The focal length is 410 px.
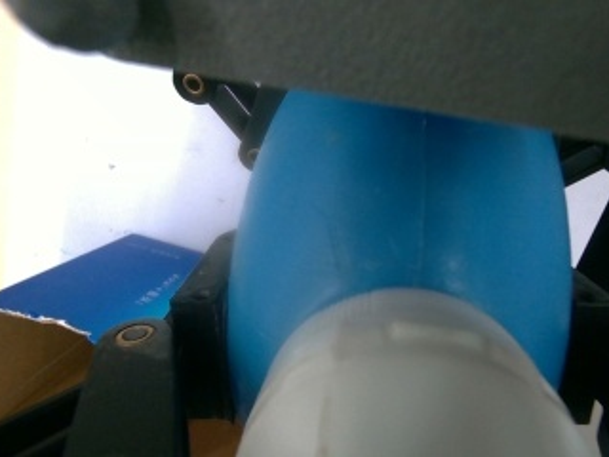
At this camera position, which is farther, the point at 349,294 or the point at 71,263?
the point at 71,263

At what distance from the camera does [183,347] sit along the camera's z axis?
0.252ft

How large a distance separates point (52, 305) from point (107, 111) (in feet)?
0.613

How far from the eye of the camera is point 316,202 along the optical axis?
0.219ft

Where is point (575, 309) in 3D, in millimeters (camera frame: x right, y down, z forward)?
(50, 15, 72)

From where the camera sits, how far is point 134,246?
1.192 ft

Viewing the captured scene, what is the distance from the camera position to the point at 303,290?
0.066m

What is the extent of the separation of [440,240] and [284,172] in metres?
0.029

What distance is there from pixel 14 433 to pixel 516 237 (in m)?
0.084

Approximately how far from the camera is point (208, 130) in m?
0.355

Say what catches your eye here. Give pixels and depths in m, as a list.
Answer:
- box [69,305]: 0.256 m
- white cap [412,391]: 0.046 m

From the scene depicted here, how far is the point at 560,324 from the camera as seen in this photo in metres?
0.070

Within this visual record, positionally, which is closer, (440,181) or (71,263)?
(440,181)

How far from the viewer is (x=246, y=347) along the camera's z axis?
74 millimetres

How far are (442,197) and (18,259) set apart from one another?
1.529ft

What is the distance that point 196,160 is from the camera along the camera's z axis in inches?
14.33

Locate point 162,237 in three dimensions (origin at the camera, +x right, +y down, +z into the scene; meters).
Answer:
(-0.130, 0.008, 0.387)

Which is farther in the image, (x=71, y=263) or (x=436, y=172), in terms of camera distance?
(x=71, y=263)
